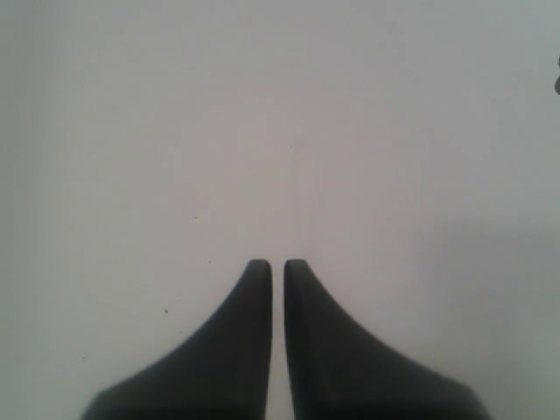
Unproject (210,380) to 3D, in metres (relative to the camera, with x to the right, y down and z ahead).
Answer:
(-0.009, 0.026, 0.060)

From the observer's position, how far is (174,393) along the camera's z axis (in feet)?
0.181

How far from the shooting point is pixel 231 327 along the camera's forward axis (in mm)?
79

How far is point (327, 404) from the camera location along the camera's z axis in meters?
0.052

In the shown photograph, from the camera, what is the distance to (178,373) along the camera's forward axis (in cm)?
6.2

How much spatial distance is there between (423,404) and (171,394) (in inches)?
1.22

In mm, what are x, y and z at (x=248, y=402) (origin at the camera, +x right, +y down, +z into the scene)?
(-4, 25, 52)

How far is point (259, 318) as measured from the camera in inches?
3.39

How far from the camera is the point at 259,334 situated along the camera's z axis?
0.082 meters

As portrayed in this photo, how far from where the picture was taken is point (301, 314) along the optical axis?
0.086m

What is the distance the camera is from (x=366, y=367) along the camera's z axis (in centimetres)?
6.4

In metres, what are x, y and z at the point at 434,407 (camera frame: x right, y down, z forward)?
(0.018, 0.025, 0.051)

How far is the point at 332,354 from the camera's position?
6.8cm
